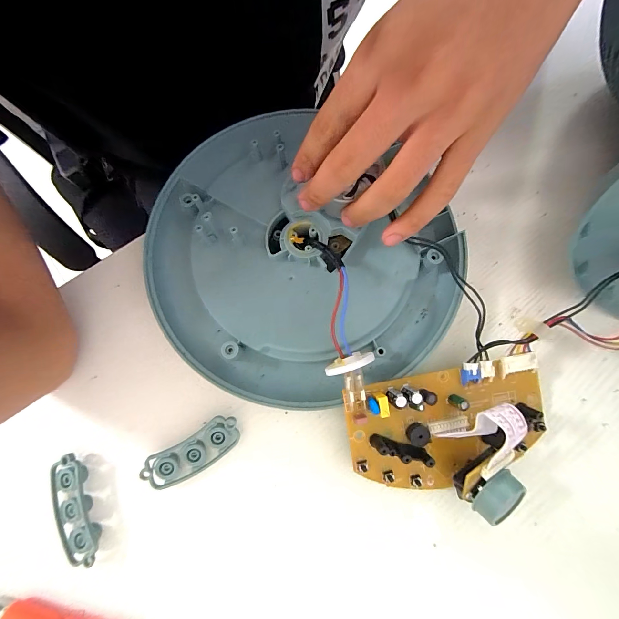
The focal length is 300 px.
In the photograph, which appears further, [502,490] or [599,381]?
[599,381]

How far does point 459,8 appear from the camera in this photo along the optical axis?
0.404 feet

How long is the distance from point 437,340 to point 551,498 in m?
0.133

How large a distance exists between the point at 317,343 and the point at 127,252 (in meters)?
0.180

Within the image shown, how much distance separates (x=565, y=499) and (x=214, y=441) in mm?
247

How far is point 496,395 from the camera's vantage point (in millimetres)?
217

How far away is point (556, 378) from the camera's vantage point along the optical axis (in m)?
0.231

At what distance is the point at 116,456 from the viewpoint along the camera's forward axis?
0.725 ft

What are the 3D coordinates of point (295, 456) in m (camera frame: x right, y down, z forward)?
(-0.010, 0.111, 0.227)

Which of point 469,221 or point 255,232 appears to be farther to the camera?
point 469,221

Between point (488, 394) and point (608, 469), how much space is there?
9.4 cm

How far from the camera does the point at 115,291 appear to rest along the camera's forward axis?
0.249 metres

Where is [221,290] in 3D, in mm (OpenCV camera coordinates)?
(-67, -14, 226)

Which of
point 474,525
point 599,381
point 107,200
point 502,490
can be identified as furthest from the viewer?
point 107,200

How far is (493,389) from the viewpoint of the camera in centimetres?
21.6

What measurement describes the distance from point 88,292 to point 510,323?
343 mm

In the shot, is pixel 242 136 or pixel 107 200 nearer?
pixel 242 136

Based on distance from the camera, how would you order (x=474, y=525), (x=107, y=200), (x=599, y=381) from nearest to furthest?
(x=474, y=525) < (x=599, y=381) < (x=107, y=200)

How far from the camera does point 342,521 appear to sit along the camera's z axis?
222 mm

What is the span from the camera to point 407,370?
21.0 centimetres

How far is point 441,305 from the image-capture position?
22.8cm

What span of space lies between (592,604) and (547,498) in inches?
2.71

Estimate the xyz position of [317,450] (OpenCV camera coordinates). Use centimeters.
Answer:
(0.6, 10.7, 22.6)
